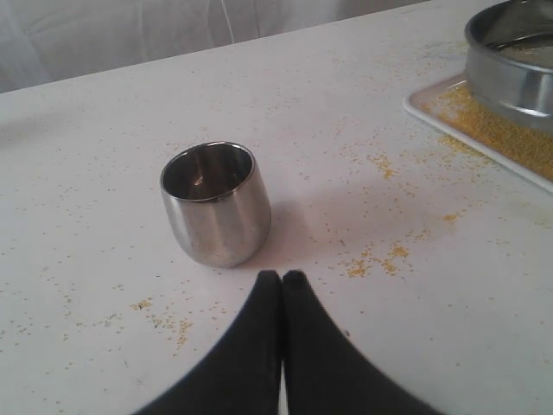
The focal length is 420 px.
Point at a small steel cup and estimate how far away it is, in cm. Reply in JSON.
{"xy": [216, 199], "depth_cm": 26.8}
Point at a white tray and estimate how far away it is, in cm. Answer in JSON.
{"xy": [425, 95], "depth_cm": 47.3}
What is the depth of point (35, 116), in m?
0.57
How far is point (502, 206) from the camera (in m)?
0.33
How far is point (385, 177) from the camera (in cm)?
37.6
